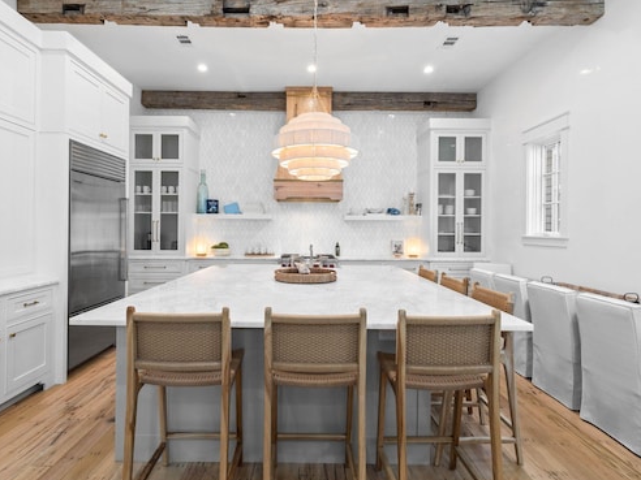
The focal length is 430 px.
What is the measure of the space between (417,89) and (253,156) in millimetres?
2520

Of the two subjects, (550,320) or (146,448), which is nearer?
(146,448)

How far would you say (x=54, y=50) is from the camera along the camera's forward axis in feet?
11.0

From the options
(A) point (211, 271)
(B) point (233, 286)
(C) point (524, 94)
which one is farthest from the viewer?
(C) point (524, 94)

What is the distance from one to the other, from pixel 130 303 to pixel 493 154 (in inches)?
197

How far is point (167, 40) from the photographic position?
439 cm

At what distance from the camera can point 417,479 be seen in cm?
217

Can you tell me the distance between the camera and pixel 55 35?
3336mm

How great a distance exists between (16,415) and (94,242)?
1526 mm

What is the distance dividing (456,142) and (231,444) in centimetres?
487

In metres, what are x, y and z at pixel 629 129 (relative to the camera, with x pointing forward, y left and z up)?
(3.36, -2.40, 0.86)

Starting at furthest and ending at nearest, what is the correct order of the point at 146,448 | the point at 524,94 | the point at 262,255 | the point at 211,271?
the point at 262,255
the point at 524,94
the point at 211,271
the point at 146,448

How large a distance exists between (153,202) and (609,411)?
530cm

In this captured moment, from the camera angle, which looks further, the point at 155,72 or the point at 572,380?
the point at 155,72

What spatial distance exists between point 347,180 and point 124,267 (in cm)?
334

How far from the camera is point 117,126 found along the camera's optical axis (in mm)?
4310

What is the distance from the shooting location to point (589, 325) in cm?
275

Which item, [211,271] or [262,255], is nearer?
[211,271]

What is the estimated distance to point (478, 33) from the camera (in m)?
4.33

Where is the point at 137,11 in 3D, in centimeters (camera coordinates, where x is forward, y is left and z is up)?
(355, 156, 195)

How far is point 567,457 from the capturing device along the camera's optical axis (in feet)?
7.99

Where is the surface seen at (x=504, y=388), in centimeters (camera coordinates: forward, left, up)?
(343, -146, -118)

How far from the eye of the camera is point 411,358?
68.2 inches
